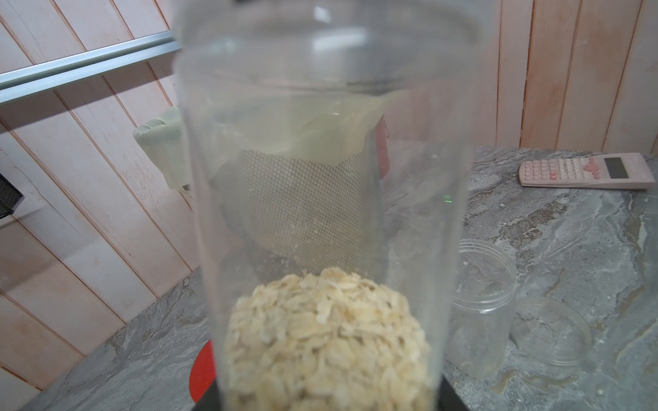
**Question:** Need depth of the spot at column 577, row 390 from the camera. Reply in plain English.
**Answer:** Looking through the camera, the spot at column 577, row 390 is about 23.0 cm away.

**Question:** So how far is the spot at column 555, row 273 from the spot at column 577, row 390? Reply in plain English.
**Answer:** A straight line from the spot at column 555, row 273 to the spot at column 577, row 390 would be 13.1 cm long.

**Question:** camera to the spot at column 94, row 364 distance pls
Reply in plain English.
**Answer:** From the lens, the spot at column 94, row 364 is about 43.0 cm away.

